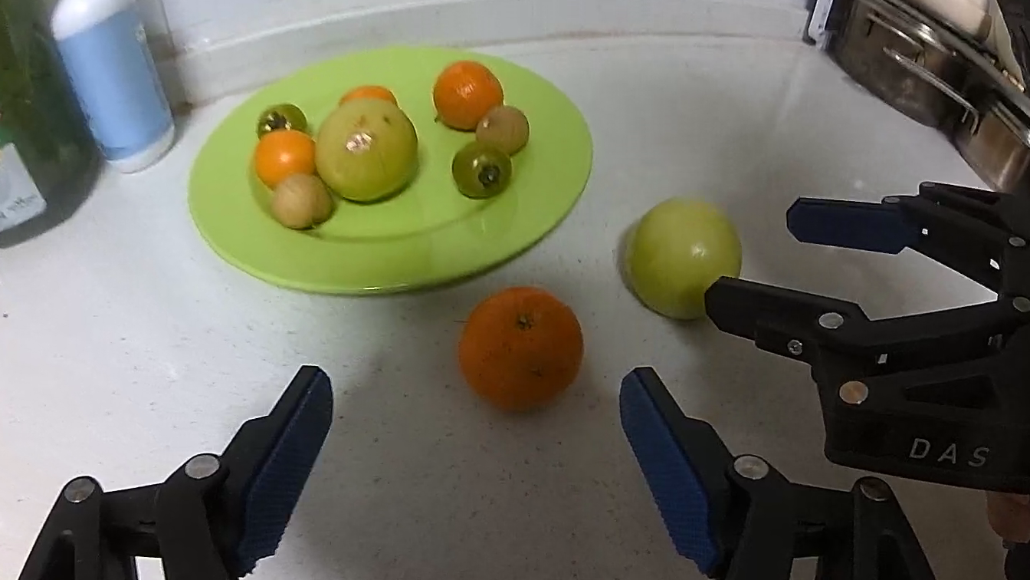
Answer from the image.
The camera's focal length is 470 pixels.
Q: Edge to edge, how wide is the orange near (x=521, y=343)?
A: approx. 3.9 cm
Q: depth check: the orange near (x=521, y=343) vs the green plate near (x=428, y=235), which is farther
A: the green plate
